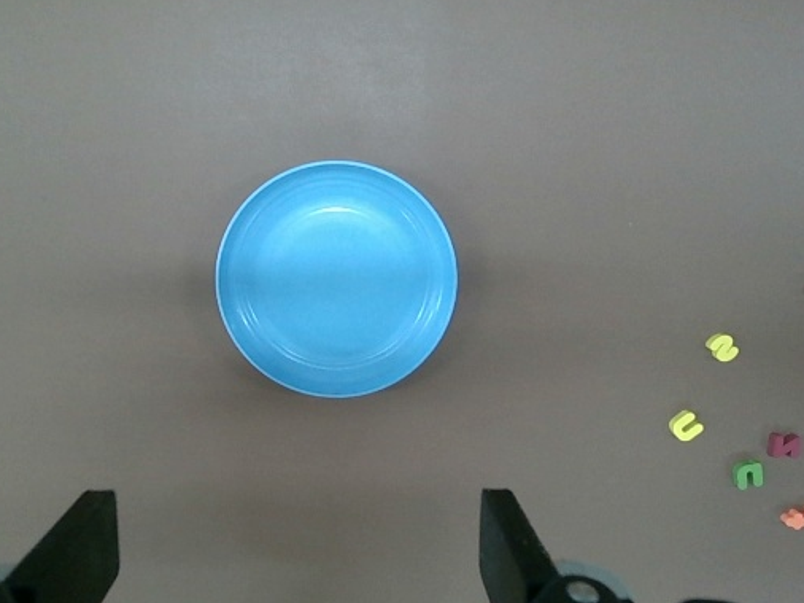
Q: Tell me the horizontal and vertical moves to align the end effector with the blue plate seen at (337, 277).
A: Right: 0.7 cm; up: 2.4 cm.
Q: How far to go forward till I'm level with the blue plate?
A: ~36.3 cm.
